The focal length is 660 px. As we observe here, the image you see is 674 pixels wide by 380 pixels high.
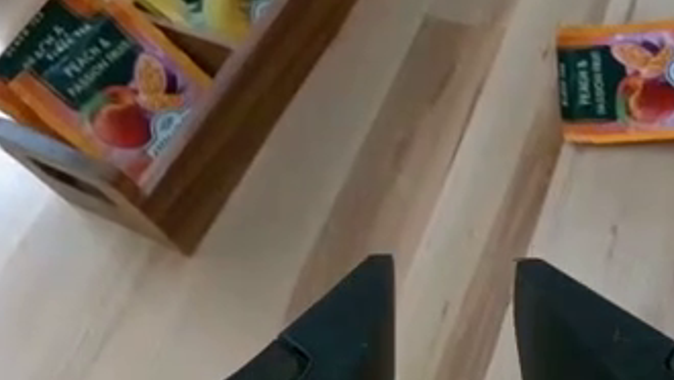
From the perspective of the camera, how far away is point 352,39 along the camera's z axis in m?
0.343

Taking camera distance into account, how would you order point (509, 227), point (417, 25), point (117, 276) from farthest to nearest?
point (417, 25) → point (117, 276) → point (509, 227)

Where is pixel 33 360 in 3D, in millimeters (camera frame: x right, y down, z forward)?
(-128, 72, 296)

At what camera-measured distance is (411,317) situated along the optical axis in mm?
268

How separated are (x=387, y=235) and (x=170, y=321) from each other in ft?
0.325

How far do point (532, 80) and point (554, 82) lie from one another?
1.1 cm

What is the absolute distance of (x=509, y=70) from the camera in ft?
1.029

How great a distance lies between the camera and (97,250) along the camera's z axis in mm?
316

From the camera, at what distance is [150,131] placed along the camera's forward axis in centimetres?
29.0

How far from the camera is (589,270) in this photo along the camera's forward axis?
0.851 feet

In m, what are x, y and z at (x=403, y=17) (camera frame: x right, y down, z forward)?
(0.035, -0.090, 0.343)

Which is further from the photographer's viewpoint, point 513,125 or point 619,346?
point 513,125

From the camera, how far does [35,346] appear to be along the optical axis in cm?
29.9

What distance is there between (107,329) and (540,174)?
0.653ft

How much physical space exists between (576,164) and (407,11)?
124 millimetres

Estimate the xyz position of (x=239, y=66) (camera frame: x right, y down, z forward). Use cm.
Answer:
(-4.1, -5.3, 28.8)

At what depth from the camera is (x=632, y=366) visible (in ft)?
0.219

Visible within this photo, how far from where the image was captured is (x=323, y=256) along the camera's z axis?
0.290 m

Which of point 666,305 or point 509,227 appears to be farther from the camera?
point 509,227

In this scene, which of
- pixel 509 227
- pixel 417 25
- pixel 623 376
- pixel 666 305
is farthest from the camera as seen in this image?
pixel 417 25

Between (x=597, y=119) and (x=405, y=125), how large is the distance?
8.8 centimetres

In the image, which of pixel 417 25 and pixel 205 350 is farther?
pixel 417 25

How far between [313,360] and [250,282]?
22.4 centimetres
